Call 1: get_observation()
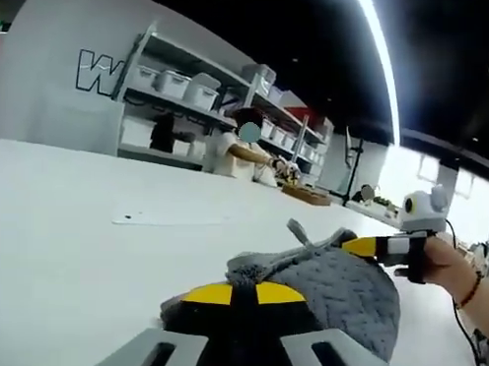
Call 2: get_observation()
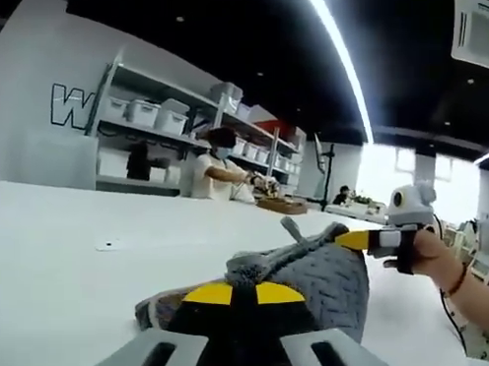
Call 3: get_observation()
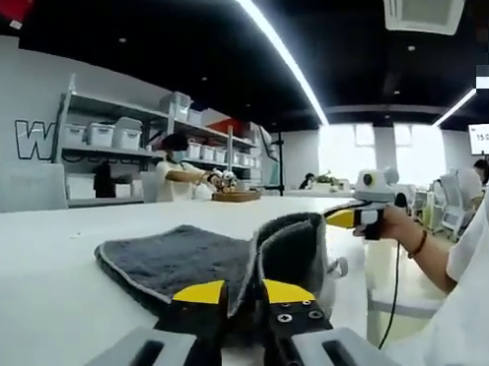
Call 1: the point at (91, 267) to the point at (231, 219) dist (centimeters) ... 20.6
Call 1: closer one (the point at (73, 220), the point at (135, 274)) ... point at (135, 274)
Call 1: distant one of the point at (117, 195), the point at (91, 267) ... point at (117, 195)
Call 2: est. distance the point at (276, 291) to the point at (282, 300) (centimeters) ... 0.9
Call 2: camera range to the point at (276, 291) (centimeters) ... 9.3
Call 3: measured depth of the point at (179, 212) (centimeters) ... 87.1
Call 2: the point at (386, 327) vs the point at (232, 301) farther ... point at (386, 327)
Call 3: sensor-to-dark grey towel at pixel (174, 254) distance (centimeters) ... 30.0
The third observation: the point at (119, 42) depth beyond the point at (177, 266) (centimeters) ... 155.9
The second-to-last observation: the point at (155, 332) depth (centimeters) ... 5.5
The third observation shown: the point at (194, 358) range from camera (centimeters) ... 4.7
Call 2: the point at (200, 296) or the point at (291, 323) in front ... point at (291, 323)
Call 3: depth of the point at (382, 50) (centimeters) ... 206.0
